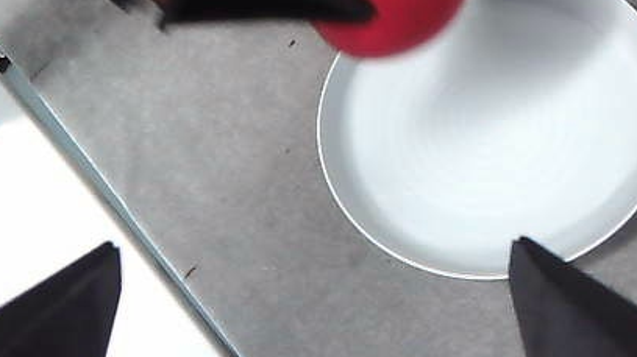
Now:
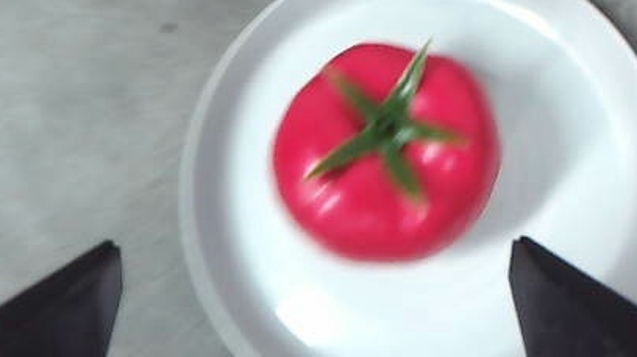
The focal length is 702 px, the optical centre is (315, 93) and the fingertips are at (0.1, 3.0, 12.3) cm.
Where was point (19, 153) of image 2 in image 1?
[186, 141]
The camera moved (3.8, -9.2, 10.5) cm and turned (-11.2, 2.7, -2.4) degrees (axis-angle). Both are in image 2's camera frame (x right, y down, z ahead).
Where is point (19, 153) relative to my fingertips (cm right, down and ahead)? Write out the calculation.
In image 1: (186, 141)
Lens distortion: small
With the camera's turn undone = (186, 141) rotated by (11.2, -2.7, 2.4) degrees = (151, -3)
Parallax in y = -3 − 153 = -156 px
Pixels from centre = -3 − 93 = -96 px
Depth = (focal length × move down − pixels from centre × move ahead) / parallax = (702 × (-9.2) − (-96) × 10.5) / (-156) = (-6458.4 − (-1008)) / (-156) = -5450.4 / (-156) = 34.9 cm
Right of the camera = (x − centre x) × depth / focal length = (19 − 315) × 34.9 / 702 = -14.7 cm
Down from the camera = (y − centre y) × depth / focal length = (153 − 93) × 34.9 / 702 = 3.0 cm
Offset = (right, down, depth) − fingertips = (-14.7, 3.0, 34.9) − (0.1, 3.0, 12.3) = (-14.8, 0.0, 22.6) cm
Between the fingers? no
